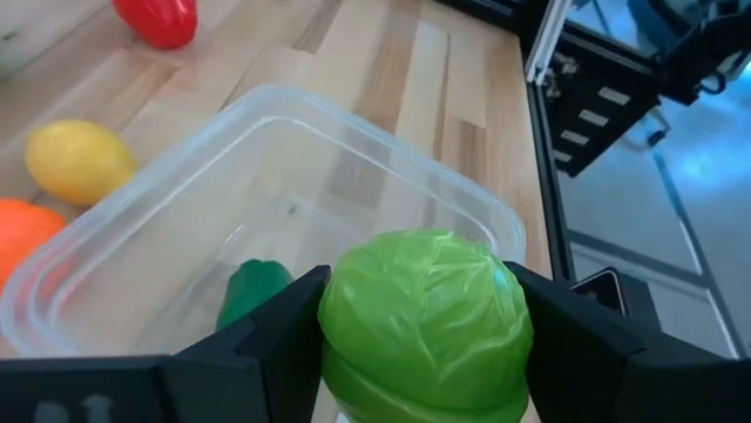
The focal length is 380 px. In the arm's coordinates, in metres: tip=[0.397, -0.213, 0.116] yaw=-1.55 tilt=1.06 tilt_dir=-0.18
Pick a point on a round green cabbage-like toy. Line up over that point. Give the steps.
Round green cabbage-like toy: at (425, 316)
Spot straight below the gripper: (414, 281)
Offset right in the picture ≈ -0.011 m, ignoring height (the point only appears right of the landing spot because of the viewpoint)
Offset up in the picture ≈ -0.024 m
Picture right, in the arm's axes = (cos(yaw), sin(yaw)) = (cos(-1.55), sin(-1.55)) = (0.021, -1.000)
Picture up, in the arm's axes = (-sin(yaw), cos(yaw)) = (1.000, 0.021)
Move = offset right * picture right + offset up * picture up = -0.011 * (0.021, -1.000) + (-0.024) * (1.000, 0.021) = (-0.024, 0.010) m
New position = tip + move = (0.397, -0.213) + (-0.024, 0.010) = (0.373, -0.203) m
Distance to move = sqrt((-0.024)^2 + 0.010^2) = 0.026 m
Lined up already (within 0.02 m)? 0.026 >= 0.02, so no
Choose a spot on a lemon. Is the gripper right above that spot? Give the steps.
Lemon: at (78, 162)
Spot straight below the gripper: (414, 281)
Offset right in the picture ≈ -0.138 m
Offset up in the picture ≈ 0.082 m
Picture right, in the arm's axes = (cos(yaw), sin(yaw)) = (cos(-1.55), sin(-1.55)) = (0.021, -1.000)
Picture up, in the arm's axes = (-sin(yaw), cos(yaw)) = (1.000, 0.021)
Move = offset right * picture right + offset up * picture up = -0.138 * (0.021, -1.000) + 0.082 * (1.000, 0.021) = (0.079, 0.140) m
New position = tip + move = (0.397, -0.213) + (0.079, 0.140) = (0.476, -0.073) m
Distance to move = sqrt(0.079^2 + 0.140^2) = 0.161 m
Lined up (within 0.02 m)? 0.161 >= 0.02, so no
